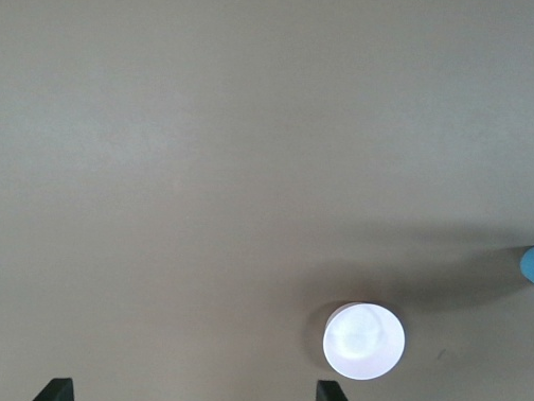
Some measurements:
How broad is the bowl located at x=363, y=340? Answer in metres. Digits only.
0.120
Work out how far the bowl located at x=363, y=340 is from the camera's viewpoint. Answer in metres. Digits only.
0.623
